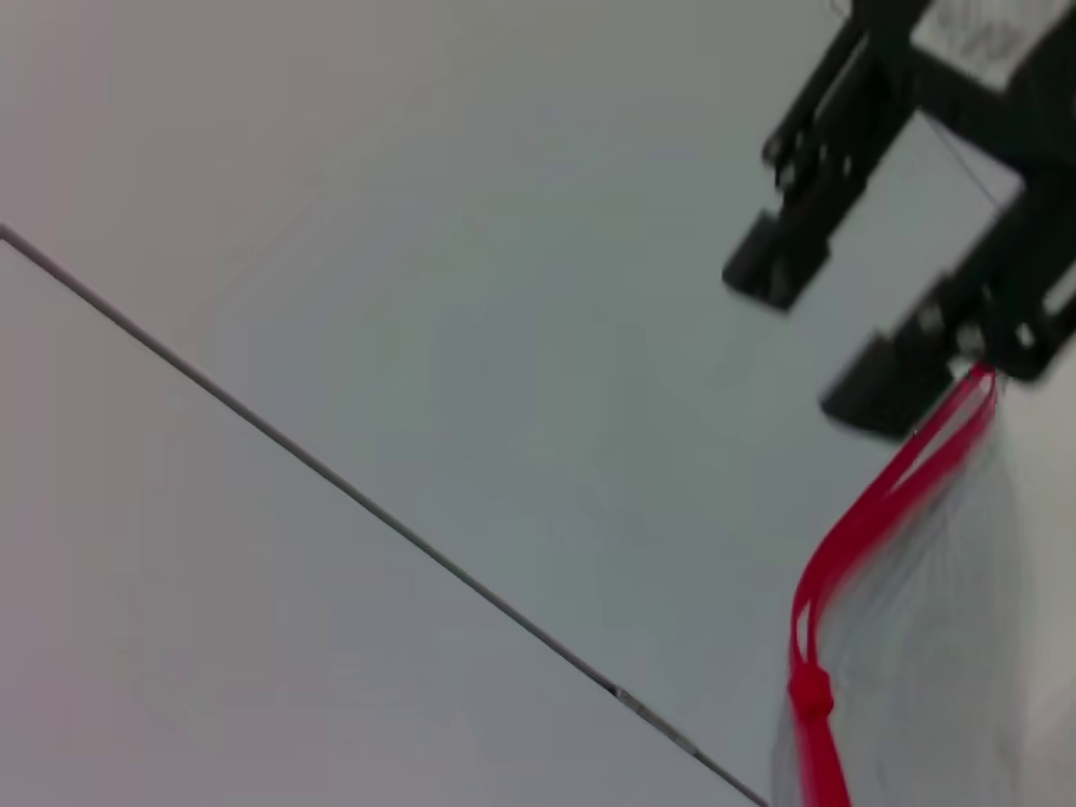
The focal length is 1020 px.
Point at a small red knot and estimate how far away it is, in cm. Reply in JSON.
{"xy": [809, 688], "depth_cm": 45.0}
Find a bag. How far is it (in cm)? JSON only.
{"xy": [935, 740], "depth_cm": 47.6}
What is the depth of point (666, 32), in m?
0.489
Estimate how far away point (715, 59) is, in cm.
50.6
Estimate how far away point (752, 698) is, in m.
0.440
